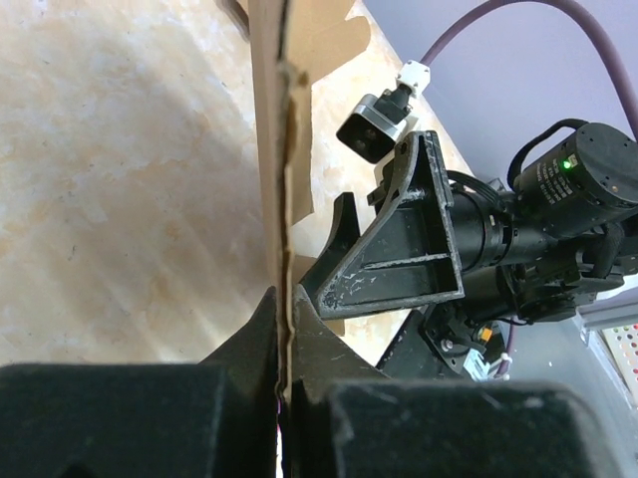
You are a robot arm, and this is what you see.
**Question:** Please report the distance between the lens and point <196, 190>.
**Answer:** Roughly 34.5 centimeters.

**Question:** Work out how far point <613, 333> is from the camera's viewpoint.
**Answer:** It's roughly 83.4 centimeters from the lens.

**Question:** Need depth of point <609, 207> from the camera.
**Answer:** Somewhere near 26.9 centimeters.

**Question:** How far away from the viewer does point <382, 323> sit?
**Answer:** Estimated at 44.1 centimeters.

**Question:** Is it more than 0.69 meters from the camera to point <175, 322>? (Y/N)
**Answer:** N

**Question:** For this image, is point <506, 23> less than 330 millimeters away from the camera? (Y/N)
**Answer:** N

